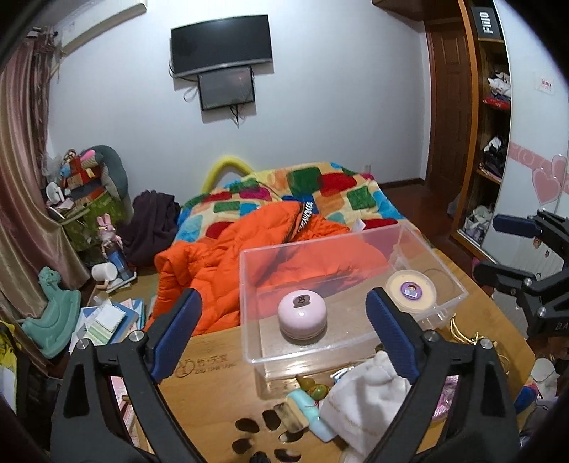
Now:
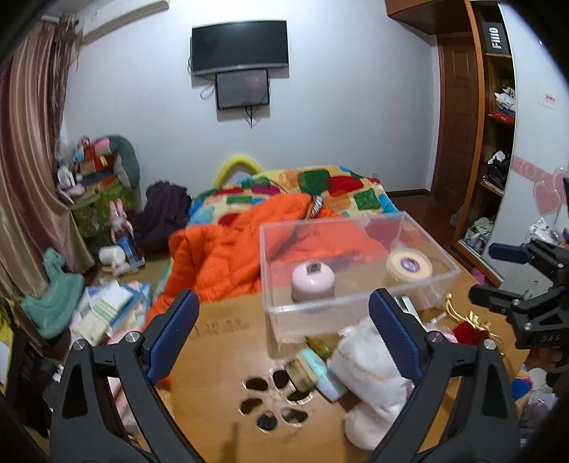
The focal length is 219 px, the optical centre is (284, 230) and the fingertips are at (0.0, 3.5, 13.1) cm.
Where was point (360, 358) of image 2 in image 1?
[351, 411]
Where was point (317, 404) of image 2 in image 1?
[310, 445]
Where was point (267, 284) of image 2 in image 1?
[247, 327]
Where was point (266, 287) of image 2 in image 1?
[245, 333]
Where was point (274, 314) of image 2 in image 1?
[258, 363]
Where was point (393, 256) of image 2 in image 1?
[393, 281]
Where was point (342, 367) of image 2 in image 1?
[333, 418]
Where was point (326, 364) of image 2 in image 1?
[318, 407]
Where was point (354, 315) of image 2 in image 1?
[348, 354]
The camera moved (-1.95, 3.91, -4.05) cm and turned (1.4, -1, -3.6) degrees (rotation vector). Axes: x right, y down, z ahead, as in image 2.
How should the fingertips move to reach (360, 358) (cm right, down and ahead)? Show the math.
Match in image 1: (351, 411)
Lens distortion: too large to triangulate
Depth: about 15.9 cm
Right of the camera: about 6.6 cm
Down from the camera: about 11.2 cm
Offset = (right, down, depth) - fingertips = (6.6, 11.2, 15.9) - (0.0, 3.5, 13.1) = (6.6, 7.7, 2.8) cm
Between the fingers? no
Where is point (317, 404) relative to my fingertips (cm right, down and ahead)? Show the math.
Match in image 1: (310, 445)
Lens distortion: too large to triangulate
Depth: about 17.4 cm
Right of the camera: about 3.4 cm
Down from the camera: about 18.2 cm
Offset = (right, down, depth) - fingertips = (3.4, 18.2, 17.4) - (0.0, 3.5, 13.1) = (3.4, 14.7, 4.3) cm
Between the fingers? no
